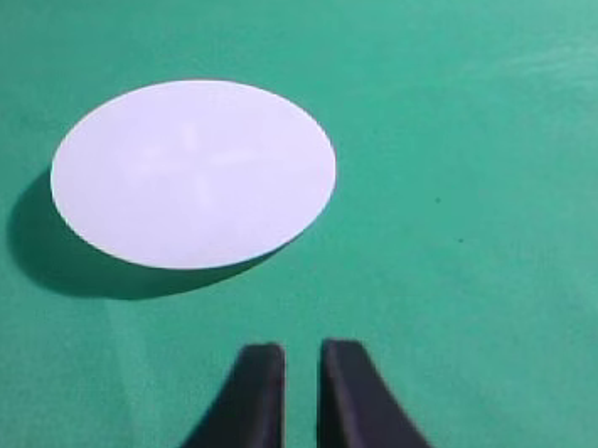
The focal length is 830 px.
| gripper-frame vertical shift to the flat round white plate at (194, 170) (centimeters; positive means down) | 4.7 |
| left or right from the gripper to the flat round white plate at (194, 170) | left |
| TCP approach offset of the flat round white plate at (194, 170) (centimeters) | 22.7 |
